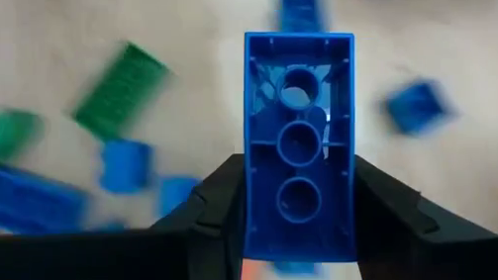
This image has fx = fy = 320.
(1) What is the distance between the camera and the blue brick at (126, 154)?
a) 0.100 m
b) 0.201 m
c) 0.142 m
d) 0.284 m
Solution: b
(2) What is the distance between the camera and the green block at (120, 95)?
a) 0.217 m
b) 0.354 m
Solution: a
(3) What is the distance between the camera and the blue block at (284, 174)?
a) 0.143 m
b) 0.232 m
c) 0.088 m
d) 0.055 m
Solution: c
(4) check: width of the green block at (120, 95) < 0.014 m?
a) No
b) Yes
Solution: a
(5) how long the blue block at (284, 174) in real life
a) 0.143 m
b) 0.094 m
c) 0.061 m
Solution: c
